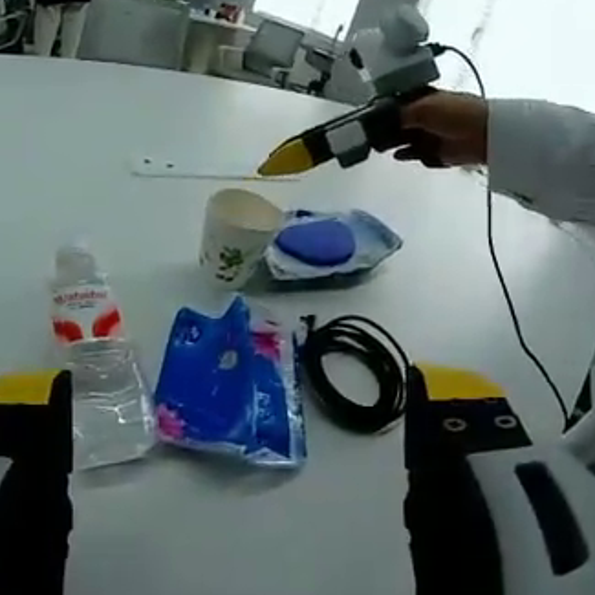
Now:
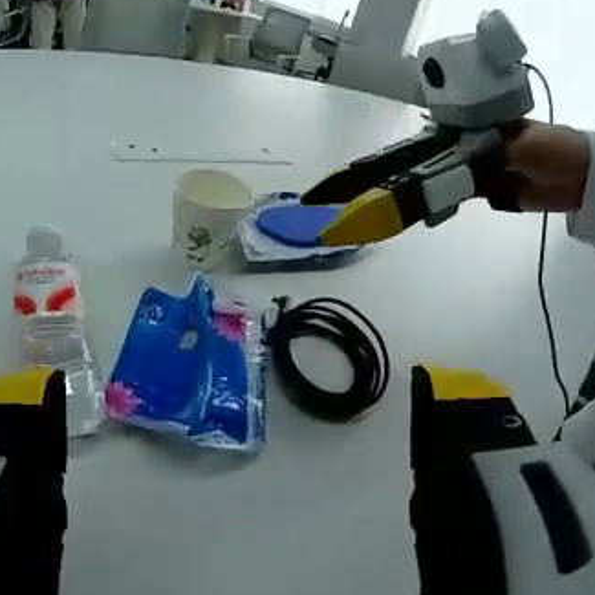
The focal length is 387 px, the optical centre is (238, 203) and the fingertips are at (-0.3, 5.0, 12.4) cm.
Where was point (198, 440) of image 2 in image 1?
[251, 458]
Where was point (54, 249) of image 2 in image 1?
[89, 271]
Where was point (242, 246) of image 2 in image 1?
[268, 265]
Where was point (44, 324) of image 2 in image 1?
[91, 351]
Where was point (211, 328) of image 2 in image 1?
[250, 348]
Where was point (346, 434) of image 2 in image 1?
[376, 447]
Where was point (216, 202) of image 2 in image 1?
[249, 223]
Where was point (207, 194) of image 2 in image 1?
[240, 215]
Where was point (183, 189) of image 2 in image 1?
[216, 209]
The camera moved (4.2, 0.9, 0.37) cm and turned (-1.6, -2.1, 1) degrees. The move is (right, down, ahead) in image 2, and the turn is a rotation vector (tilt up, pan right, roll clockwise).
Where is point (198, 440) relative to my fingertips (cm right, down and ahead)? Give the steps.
Same point in image 1: (251, 458)
Lens distortion: too large to triangulate
Depth ≈ 19.7 cm
Right of the camera ≈ -2.4 cm
Down from the camera ≈ 14.0 cm
From the fingertips = (right, down, depth) − fingertips = (-2.4, 14.0, 19.7) − (-0.3, 5.0, 12.4) = (-2.1, 9.0, 7.3) cm
Is that point where the fingertips would close? no
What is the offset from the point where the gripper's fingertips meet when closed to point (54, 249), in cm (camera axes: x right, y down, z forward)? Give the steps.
Same point in image 1: (89, 271)
Lens distortion: too large to triangulate
Depth ≈ 27.5 cm
Right of the camera ≈ -14.4 cm
Down from the camera ≈ 3.6 cm
From the fingertips = (right, down, depth) − fingertips = (-14.4, 3.6, 27.5) − (-0.3, 5.0, 12.4) = (-14.1, -1.4, 15.1) cm
Is that point where the fingertips would close? no
